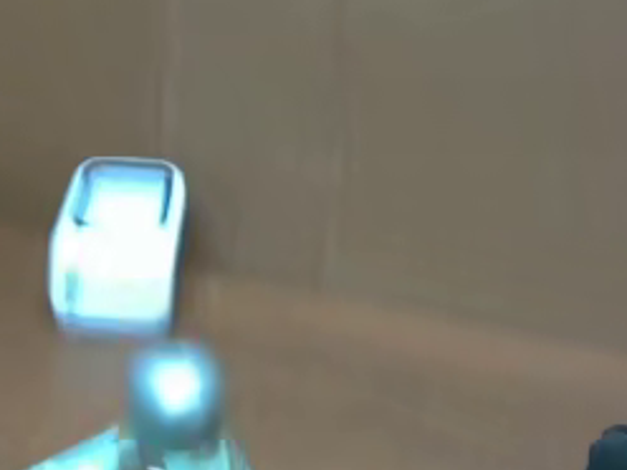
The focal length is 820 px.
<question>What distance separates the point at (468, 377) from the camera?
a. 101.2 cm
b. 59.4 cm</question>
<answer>b.</answer>
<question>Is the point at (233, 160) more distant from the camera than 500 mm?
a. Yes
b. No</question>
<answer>a.</answer>
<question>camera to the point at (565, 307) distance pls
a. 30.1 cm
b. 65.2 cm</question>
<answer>b.</answer>
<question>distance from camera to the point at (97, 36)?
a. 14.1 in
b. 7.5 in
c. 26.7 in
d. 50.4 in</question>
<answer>c.</answer>
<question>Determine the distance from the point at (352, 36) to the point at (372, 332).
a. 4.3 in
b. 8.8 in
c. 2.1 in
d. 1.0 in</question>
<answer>b.</answer>
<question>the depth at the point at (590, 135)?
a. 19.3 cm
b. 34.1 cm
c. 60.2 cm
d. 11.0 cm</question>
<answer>c.</answer>
